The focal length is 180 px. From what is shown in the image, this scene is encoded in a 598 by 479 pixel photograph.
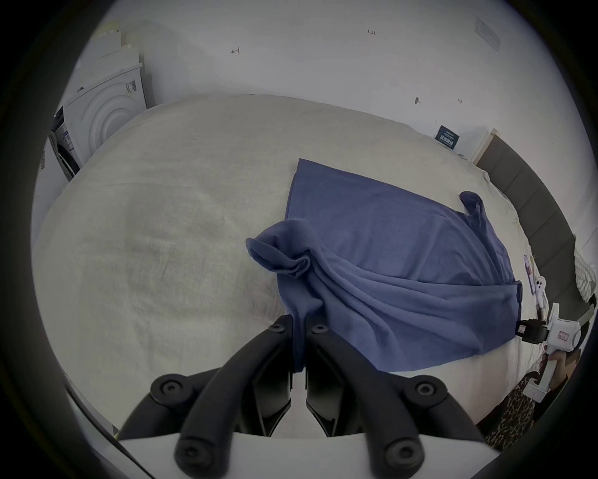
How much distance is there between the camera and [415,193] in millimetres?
315

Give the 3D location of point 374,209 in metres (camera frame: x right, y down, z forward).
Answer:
(0.117, -0.049, 0.258)

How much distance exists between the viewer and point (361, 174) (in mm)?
311

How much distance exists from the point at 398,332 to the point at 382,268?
7.9 cm

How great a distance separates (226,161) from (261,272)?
0.222 metres

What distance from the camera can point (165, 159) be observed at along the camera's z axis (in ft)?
0.907

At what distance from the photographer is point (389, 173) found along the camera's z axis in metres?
0.337

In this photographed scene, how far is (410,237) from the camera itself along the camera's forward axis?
237 millimetres

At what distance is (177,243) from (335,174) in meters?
0.267

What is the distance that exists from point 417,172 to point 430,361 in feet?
1.393

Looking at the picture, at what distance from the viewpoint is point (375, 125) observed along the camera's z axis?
1.802 ft

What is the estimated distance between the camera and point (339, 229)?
226mm

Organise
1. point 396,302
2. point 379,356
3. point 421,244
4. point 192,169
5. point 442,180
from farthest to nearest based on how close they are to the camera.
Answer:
point 442,180 > point 192,169 > point 421,244 > point 396,302 > point 379,356

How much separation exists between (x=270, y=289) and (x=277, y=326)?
0.286 feet

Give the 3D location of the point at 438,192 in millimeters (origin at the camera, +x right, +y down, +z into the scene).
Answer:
(349, -119, 343)

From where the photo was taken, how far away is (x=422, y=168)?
0.401m

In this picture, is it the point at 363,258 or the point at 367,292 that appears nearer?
the point at 367,292

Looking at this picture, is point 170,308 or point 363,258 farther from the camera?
point 363,258

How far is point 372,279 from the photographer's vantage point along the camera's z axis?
184 millimetres

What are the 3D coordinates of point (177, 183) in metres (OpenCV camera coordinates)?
(-0.204, -0.095, 0.241)

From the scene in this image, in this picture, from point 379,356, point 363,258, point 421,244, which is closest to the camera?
point 379,356

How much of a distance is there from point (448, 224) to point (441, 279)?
0.464 ft

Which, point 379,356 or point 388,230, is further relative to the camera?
point 388,230
